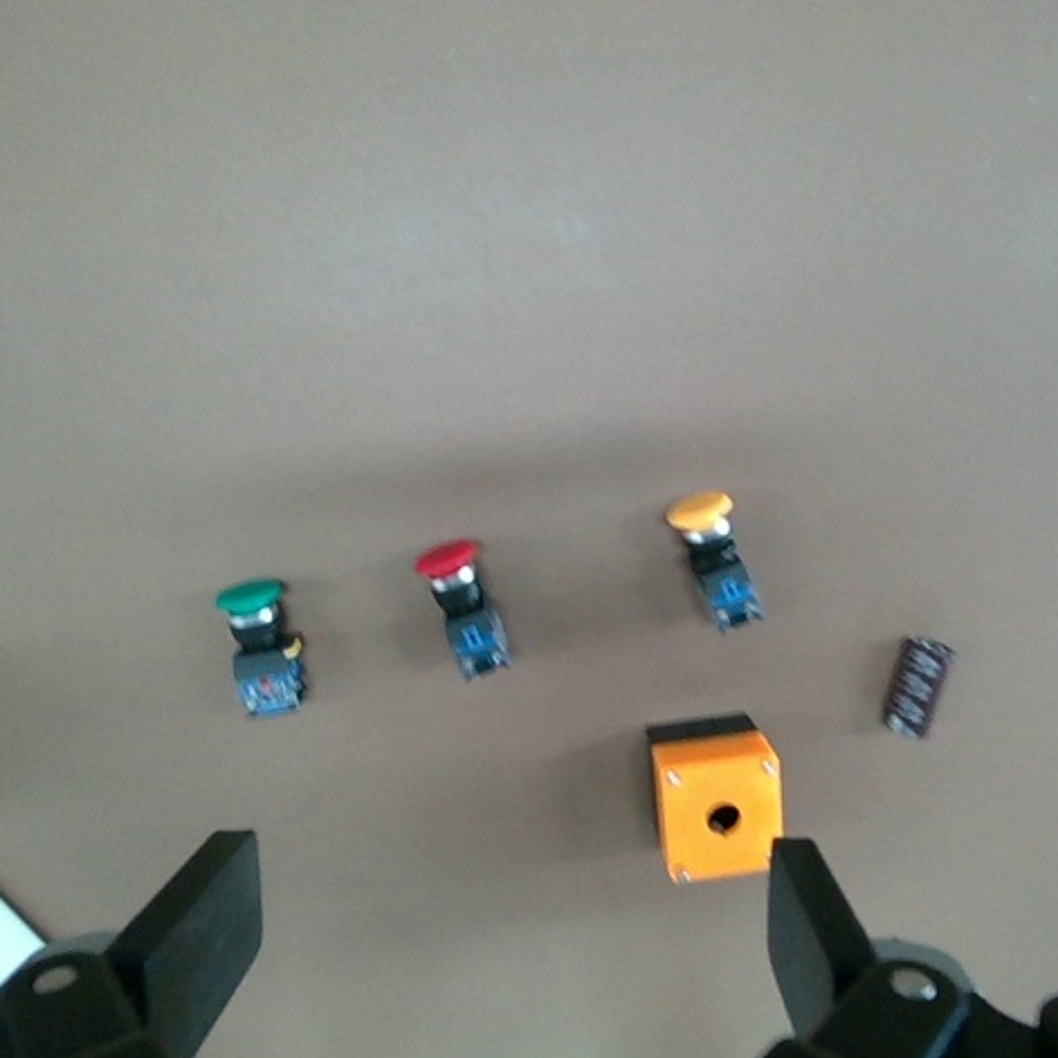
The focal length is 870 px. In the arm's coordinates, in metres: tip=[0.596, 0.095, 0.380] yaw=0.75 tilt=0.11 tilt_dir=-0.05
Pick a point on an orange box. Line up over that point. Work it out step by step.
Orange box: pixel (713, 764)
Where the gripper would land: (510, 521)
Gap right in the image ≈ 0.117 m
Gap up in the image ≈ -0.144 m
Image right, in the arm's axes = (cos(yaw), sin(yaw)) = (cos(0.75), sin(0.75)) = (0.732, 0.682)
Image up, in the arm's axes = (-sin(yaw), cos(yaw)) = (-0.682, 0.732)
Move = gap right × image right + gap up × image up = 0.117 × (0.732, 0.682) + (-0.144) × (-0.682, 0.732) = (0.184, -0.026) m
Goal = tip + move = (0.596, 0.095) + (0.184, -0.026) = (0.780, 0.069) m
Length of the move = √(0.184² + (-0.026)²) = 0.186 m
Lined up already (within 0.02 m)? 0.186 ≥ 0.02, so no
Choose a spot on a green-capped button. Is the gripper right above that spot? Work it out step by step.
Green-capped button: pixel (248, 596)
Where the gripper would land: (510, 521)
Gap right in the image ≈ -0.158 m
Gap up in the image ≈ -0.037 m
Image right, in the arm's axes = (cos(yaw), sin(yaw)) = (cos(0.75), sin(0.75)) = (0.732, 0.682)
Image up, in the arm's axes = (-sin(yaw), cos(yaw)) = (-0.682, 0.732)
Move = gap right × image right + gap up × image up = -0.158 × (0.732, 0.682) + (-0.037) × (-0.682, 0.732) = (-0.090, -0.135) m
Goal = tip + move = (0.596, 0.095) + (-0.090, -0.135) = (0.506, -0.040) m
Length of the move = √((-0.090)² + (-0.135)²) = 0.162 m
Lined up (within 0.02 m)? 0.162 ≥ 0.02, so no
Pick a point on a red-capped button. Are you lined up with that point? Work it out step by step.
Red-capped button: pixel (443, 560)
Where the gripper would land: (510, 521)
Gap right in the image ≈ -0.040 m
Gap up in the image ≈ -0.018 m
Image right, in the arm's axes = (cos(yaw), sin(yaw)) = (cos(0.75), sin(0.75)) = (0.732, 0.682)
Image up, in the arm's axes = (-sin(yaw), cos(yaw)) = (-0.682, 0.732)
Move = gap right × image right + gap up × image up = -0.040 × (0.732, 0.682) + (-0.018) × (-0.682, 0.732) = (-0.017, -0.040) m
Goal = tip + move = (0.596, 0.095) + (-0.017, -0.040) = (0.579, 0.055) m
Length of the move = √((-0.017)² + (-0.040)²) = 0.043 m
Lined up (within 0.02 m)? 0.043 ≥ 0.02, so no
